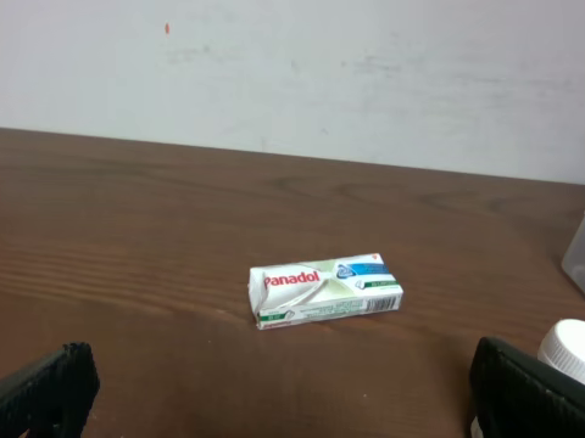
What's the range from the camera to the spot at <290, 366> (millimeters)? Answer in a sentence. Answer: Looking through the camera, the spot at <290, 366> is about 290 mm away.
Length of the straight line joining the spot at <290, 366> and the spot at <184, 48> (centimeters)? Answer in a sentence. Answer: The distance from the spot at <290, 366> to the spot at <184, 48> is 44.6 cm.
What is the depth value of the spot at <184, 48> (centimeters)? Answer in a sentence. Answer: The depth of the spot at <184, 48> is 53.4 cm.
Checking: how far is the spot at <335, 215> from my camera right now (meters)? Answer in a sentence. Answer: The spot at <335, 215> sits 0.477 m from the camera.
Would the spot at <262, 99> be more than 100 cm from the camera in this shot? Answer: no
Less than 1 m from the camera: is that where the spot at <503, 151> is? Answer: yes
